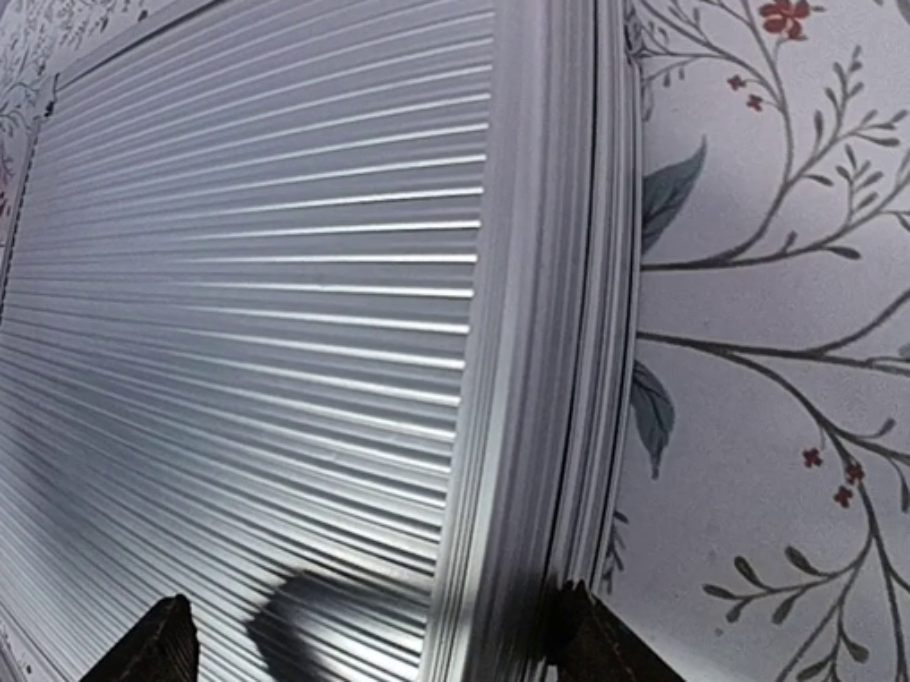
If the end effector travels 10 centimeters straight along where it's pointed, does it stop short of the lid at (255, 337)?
No
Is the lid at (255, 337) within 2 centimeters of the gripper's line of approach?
No
